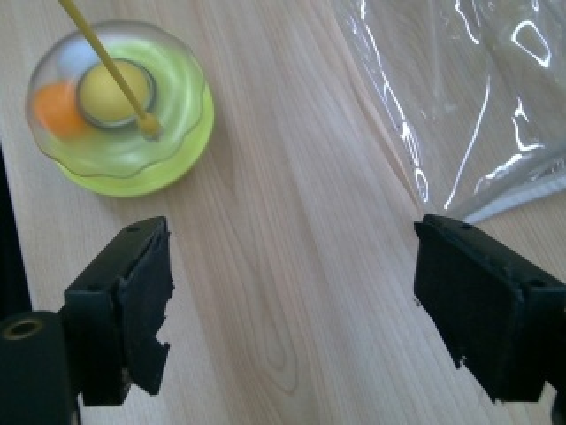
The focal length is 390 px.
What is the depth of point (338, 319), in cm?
21.8
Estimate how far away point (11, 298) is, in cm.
26.1
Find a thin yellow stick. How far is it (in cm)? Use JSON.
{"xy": [147, 123], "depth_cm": 16.7}
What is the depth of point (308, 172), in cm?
23.9
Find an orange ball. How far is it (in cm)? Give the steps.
Position in the image: (53, 101)
Edge pixels: (38, 119), (76, 106)
Size in pixels = √((76 − 38)² + (119 − 106)²) = 40 px
Real size ≈ 1.9 cm
Distance from the camera = focal length × real size ÷ size in pixels = 390 × 1.9 ÷ 40 = 18.5 cm
